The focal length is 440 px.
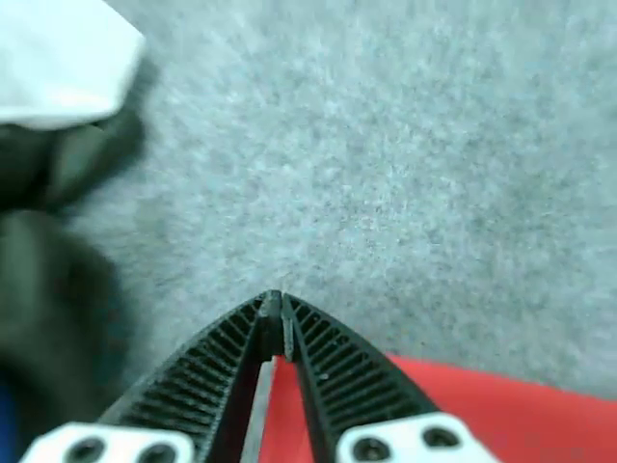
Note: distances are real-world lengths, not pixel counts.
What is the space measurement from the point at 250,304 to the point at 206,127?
7.0 cm

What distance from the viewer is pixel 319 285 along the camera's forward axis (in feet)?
0.489

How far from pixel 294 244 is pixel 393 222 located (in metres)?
0.036

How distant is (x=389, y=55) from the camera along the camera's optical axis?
166 mm

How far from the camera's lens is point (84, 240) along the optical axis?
0.480 feet

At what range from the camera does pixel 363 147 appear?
15.9 cm

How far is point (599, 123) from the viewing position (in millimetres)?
168

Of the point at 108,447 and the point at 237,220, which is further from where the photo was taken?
the point at 237,220

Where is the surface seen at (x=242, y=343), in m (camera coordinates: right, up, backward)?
(-0.014, -0.028, -0.107)

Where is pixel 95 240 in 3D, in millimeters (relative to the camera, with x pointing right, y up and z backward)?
(-67, -5, -147)

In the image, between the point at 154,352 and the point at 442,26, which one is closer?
the point at 154,352

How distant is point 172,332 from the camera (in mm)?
143

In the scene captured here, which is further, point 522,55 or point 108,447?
point 522,55

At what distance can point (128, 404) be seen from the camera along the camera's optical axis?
0.083 meters

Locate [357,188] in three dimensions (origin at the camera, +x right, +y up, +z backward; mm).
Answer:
(21, 14, -156)

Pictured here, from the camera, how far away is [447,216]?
15.7 centimetres

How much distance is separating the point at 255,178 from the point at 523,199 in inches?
3.81

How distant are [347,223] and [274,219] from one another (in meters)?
0.026

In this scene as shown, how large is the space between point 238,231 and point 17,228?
0.212 feet

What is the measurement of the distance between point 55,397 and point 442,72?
0.163 meters

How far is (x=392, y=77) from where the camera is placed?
6.48 inches

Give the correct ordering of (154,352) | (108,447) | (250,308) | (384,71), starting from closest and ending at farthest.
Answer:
(108,447)
(250,308)
(154,352)
(384,71)

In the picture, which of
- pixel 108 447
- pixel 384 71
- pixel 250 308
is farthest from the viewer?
pixel 384 71
